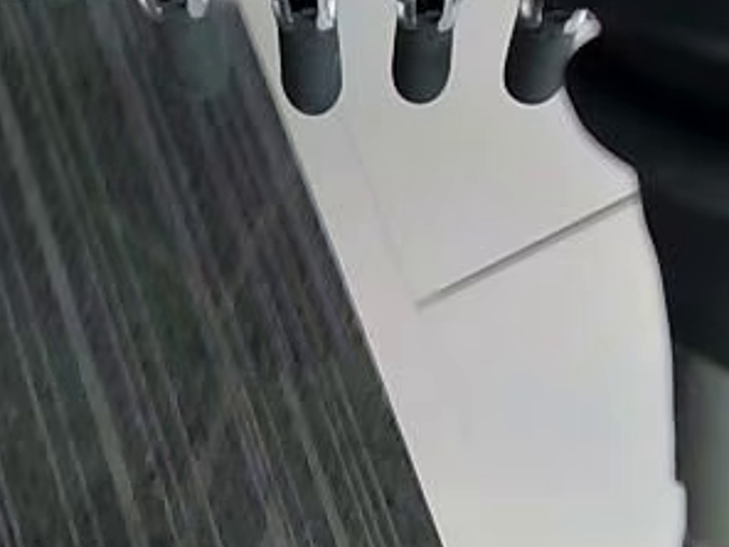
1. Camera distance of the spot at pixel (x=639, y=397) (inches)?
21.1 in
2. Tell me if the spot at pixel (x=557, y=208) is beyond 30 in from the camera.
No
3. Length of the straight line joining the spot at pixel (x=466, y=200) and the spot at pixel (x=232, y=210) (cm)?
23.9 cm
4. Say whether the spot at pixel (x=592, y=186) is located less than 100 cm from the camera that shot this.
Yes
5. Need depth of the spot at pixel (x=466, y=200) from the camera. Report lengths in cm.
64.4 cm
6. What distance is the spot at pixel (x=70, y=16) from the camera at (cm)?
73.5 cm
